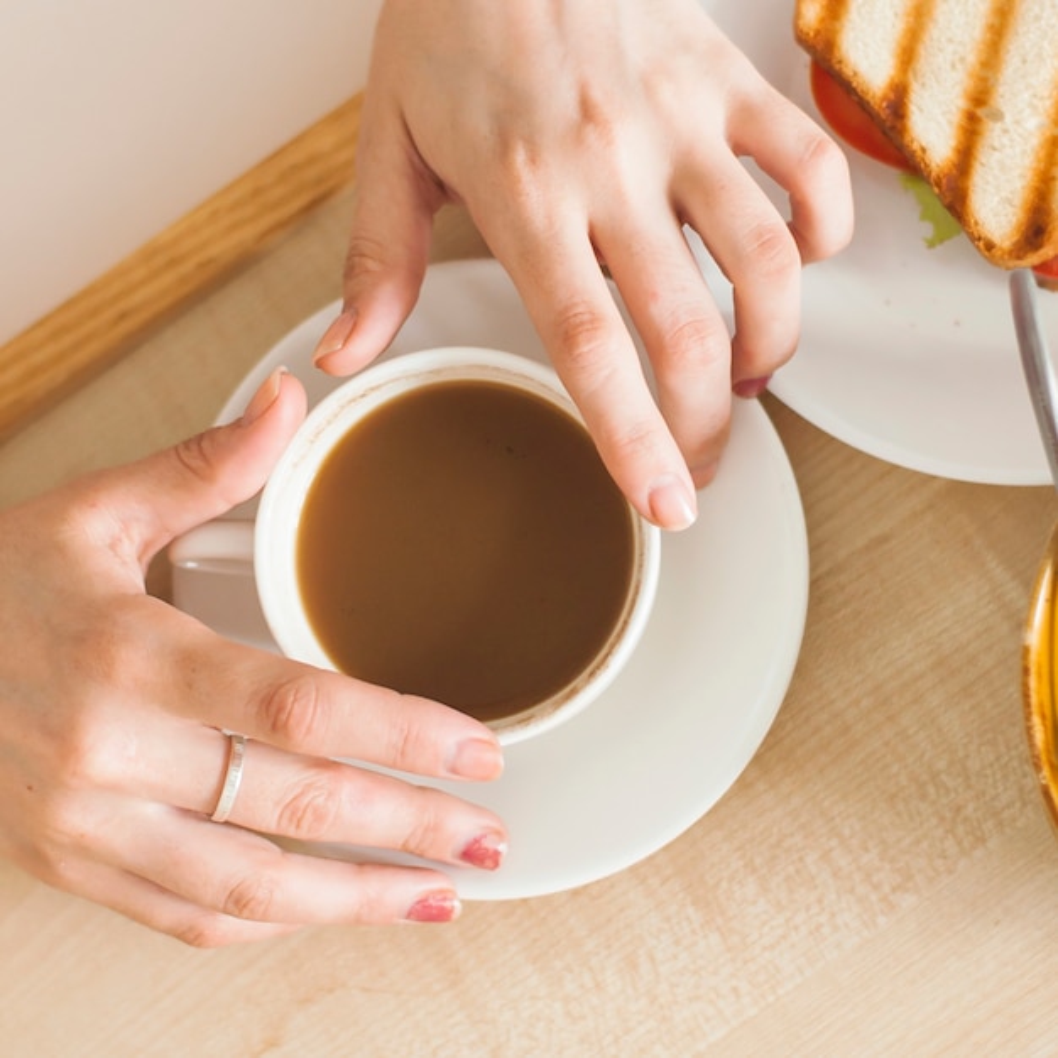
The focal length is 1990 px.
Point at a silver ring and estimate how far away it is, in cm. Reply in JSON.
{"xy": [230, 779], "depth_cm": 42.5}
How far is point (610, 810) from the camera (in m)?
0.441
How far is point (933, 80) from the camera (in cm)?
48.2
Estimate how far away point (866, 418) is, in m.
0.448
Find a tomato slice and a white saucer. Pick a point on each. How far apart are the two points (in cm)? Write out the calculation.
Tomato slice: at (852, 120), depth ~ 48.4 cm
White saucer: at (676, 656), depth ~ 44.7 cm
Gap in the image plane ~ 13.6 cm
Depth gap = 48.4 - 44.7 = 3.7 cm
Distance = sqrt(gap in the image plane**2 + depth gap**2) = sqrt(13.6**2 + 3.7**2) = 14.1 cm
